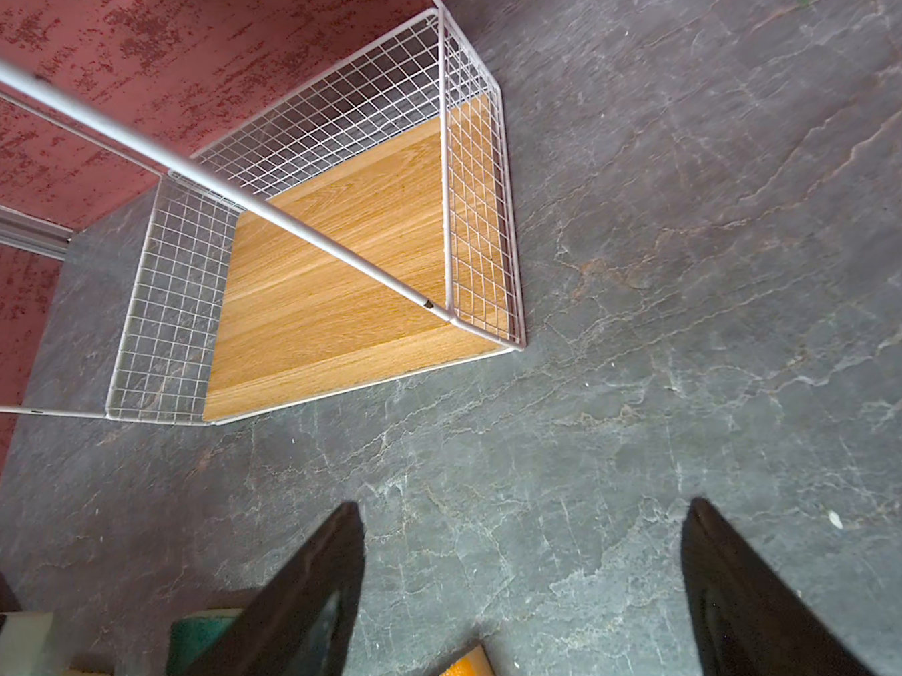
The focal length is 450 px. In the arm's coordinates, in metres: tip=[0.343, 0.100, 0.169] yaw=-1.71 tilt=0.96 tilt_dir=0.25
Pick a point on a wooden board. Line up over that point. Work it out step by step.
Wooden board: at (320, 332)
Spot straight below the gripper: (664, 496)
Offset right in the picture ≈ -0.239 m
Offset up in the picture ≈ 0.105 m
Picture right, in the arm's axes = (cos(yaw), sin(yaw)) = (cos(-1.71), sin(-1.71)) = (-0.139, -0.990)
Picture up, in the arm's axes = (-sin(yaw), cos(yaw)) = (0.990, -0.139)
Move = offset right * picture right + offset up * picture up = -0.239 * (-0.139, -0.990) + 0.105 * (0.990, -0.139) = (0.137, 0.222) m
Goal = tip + move = (0.343, 0.100) + (0.137, 0.222) = (0.480, 0.322) m
Distance to move = sqrt(0.137^2 + 0.222^2) = 0.261 m
Lined up before the move (within 0.02 m)? 0.261 >= 0.02, so no
